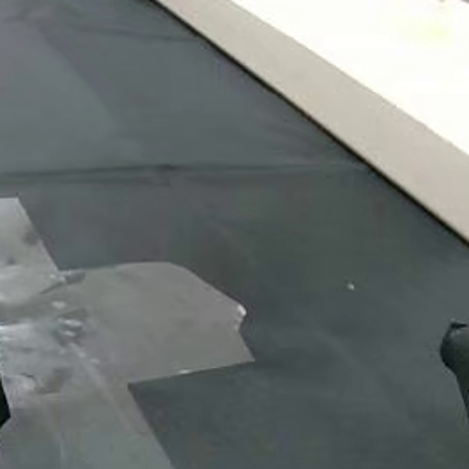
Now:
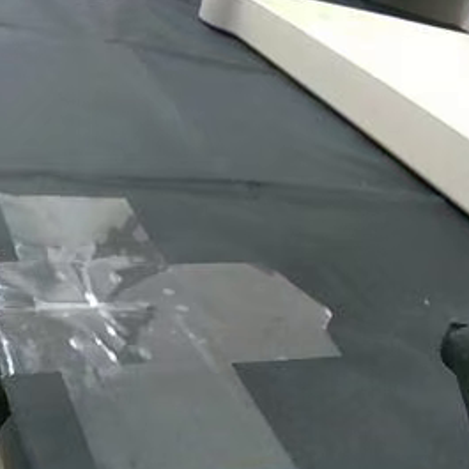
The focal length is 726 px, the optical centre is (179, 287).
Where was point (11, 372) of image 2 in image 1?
out of view
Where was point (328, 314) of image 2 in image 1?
[241, 312]
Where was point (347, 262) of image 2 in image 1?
[266, 248]
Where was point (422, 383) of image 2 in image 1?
[343, 382]
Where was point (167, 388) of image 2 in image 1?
[49, 423]
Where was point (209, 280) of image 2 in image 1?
[108, 286]
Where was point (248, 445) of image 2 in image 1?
out of view
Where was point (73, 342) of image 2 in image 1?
out of view
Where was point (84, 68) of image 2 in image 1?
out of view
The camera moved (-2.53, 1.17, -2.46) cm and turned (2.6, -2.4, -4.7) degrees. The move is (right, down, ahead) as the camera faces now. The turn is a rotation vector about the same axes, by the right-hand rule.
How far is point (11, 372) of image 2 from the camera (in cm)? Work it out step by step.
In image 1: out of view, so can't triangulate
Depth ≈ 20.2 cm
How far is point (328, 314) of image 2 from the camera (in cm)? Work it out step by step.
In image 1: (241, 312)
Lens distortion: small
Corrected for the turn = (241, 312) rotated by (-2.6, 2.4, 4.7) degrees = (268, 352)
Shift in x = 268 − 328 = -60 px
Pixels from centre = 268 − 179 = 89 px
Depth = (focal length × move right − pixels from centre × move ahead) / shift = (726 × (-2.53) − 89 × (-2.46)) / (-60) = (-1836.78 − (-218.94)) / (-60) = -1617.84 / (-60) = 27.0 cm
